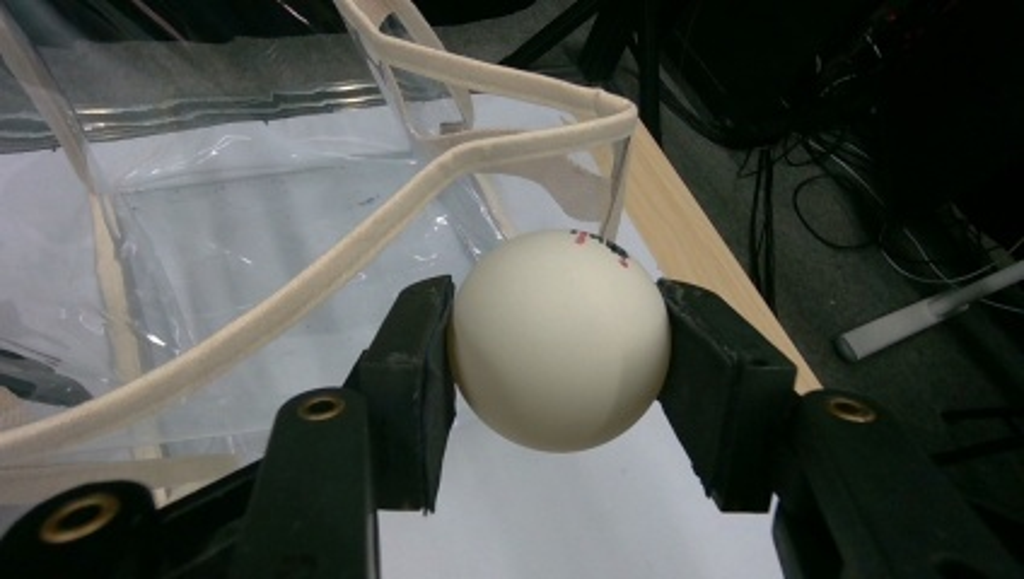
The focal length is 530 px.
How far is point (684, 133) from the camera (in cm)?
148.7
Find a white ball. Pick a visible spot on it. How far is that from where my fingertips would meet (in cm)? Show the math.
Where the fingertips would meet: at (552, 319), depth ≈ 11.2 cm
White ball: at (556, 336), depth ≈ 8.0 cm
Ahead = object depth − fingertip depth = 8.0 − 11.2 = -3.2 cm
Right of the fingertips ≈ -0.2 cm
Down from the fingertips ≈ 0.1 cm
Distance = √(ahead² + right² + down²) = √((-3.2)² + (-0.2)² + 0.1²) = 3.2 cm
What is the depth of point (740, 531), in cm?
32.3
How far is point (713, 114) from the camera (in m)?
1.511
